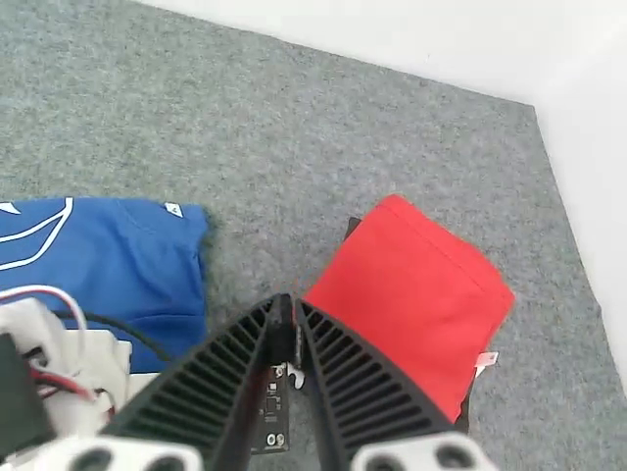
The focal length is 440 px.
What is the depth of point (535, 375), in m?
0.42
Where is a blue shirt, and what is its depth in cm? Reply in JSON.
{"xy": [124, 255], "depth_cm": 34.5}
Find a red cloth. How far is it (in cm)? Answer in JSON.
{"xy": [408, 285], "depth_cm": 35.7}
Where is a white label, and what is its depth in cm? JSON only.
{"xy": [172, 208], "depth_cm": 37.1}
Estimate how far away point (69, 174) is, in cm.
36.8
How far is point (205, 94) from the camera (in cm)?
44.7
